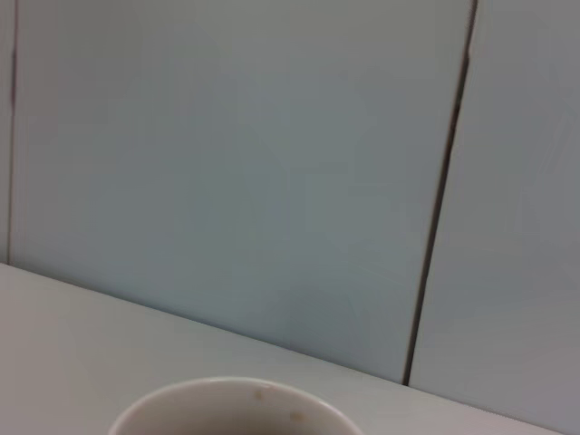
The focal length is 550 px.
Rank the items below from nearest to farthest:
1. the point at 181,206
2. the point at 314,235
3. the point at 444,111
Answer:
the point at 444,111 < the point at 314,235 < the point at 181,206

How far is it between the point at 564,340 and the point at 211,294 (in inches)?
10.68

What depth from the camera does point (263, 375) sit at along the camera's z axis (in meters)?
0.40

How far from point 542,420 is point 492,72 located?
240mm

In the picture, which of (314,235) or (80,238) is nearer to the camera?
(314,235)

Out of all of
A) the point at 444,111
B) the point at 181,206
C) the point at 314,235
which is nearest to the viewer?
the point at 444,111

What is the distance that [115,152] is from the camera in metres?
0.48

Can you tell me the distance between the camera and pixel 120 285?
504 millimetres

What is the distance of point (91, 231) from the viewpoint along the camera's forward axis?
1.663 feet

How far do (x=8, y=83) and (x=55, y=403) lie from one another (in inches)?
12.89

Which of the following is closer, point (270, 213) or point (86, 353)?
point (86, 353)

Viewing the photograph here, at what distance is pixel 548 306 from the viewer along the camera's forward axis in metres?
0.37

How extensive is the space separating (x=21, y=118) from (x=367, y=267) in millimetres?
351

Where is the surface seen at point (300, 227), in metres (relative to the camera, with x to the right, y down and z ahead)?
(0.003, 0.007, 0.428)

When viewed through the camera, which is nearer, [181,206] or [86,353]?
[86,353]

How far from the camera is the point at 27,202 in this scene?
1.734 feet

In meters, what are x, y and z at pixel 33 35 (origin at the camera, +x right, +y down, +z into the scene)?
(-0.235, -0.164, 0.496)

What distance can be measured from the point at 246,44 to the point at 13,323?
27.6 centimetres

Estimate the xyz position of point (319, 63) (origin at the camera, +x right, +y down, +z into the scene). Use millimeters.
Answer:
(17, -113, 401)

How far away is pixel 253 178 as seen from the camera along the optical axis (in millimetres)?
438

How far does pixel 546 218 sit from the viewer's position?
35.9cm

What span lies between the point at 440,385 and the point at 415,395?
2.0 cm

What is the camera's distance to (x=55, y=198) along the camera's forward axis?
51.6 centimetres
